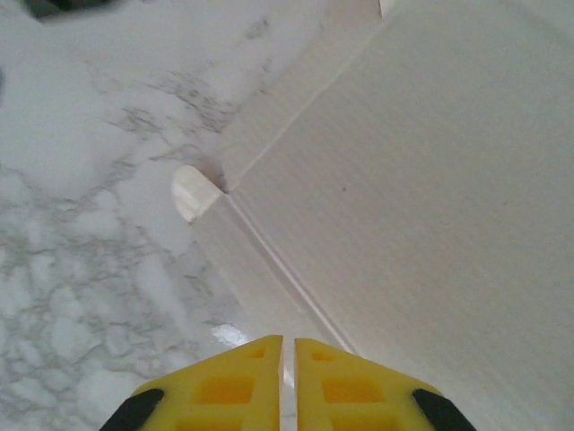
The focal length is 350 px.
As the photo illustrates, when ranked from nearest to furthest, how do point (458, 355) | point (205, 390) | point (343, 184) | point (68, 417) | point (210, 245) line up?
1. point (205, 390)
2. point (458, 355)
3. point (343, 184)
4. point (210, 245)
5. point (68, 417)

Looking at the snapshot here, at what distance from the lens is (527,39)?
126 millimetres

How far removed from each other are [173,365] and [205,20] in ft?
0.572

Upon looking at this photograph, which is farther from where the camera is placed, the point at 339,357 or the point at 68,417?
the point at 68,417

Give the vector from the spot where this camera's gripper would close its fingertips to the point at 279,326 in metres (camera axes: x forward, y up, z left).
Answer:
(0.060, -0.011, 0.004)

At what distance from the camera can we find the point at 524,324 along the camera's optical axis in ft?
0.394

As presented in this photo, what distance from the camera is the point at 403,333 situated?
0.134 m

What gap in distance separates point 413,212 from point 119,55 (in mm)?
183

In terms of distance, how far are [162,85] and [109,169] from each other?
0.182ft

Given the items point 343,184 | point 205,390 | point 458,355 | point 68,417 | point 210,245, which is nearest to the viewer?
point 205,390

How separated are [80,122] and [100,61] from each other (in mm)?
38

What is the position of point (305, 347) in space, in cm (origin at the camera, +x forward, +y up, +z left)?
(8.2, -3.0, -0.4)

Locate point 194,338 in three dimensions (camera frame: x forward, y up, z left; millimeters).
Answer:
(169, -57, 45)

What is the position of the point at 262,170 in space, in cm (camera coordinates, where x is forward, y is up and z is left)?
(16.2, 2.2, 1.1)

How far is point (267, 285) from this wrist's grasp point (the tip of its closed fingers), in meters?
0.064

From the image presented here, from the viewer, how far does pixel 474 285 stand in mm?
126

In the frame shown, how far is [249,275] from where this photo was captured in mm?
160

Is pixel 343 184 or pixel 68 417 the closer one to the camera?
pixel 343 184

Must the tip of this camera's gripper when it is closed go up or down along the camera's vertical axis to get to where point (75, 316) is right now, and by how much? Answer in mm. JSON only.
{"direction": "down", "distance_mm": 20}

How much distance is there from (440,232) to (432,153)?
30 millimetres

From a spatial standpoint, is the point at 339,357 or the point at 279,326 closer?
the point at 339,357

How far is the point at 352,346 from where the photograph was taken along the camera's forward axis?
0.462 feet

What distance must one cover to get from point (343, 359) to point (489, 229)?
0.083 m

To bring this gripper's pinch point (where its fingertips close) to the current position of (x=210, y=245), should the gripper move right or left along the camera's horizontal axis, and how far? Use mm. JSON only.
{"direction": "left", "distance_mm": 37}

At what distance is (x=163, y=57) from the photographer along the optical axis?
189 millimetres

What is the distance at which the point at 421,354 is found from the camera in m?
0.131

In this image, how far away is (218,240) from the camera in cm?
16.8
